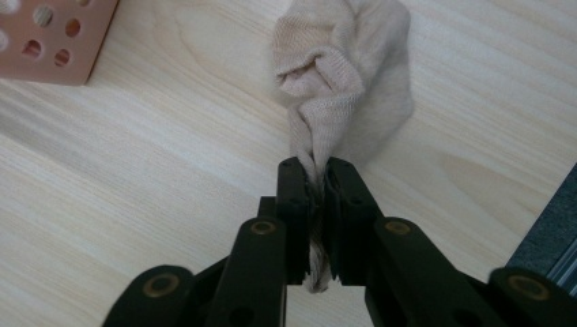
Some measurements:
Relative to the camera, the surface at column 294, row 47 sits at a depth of 0.141 meters.
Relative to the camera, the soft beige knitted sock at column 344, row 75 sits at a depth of 0.114 meters.
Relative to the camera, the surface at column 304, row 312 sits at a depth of 0.170 meters.
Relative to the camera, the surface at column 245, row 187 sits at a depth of 0.164 meters.
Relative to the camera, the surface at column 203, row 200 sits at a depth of 0.168 meters.
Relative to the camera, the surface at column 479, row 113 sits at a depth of 0.149 meters.
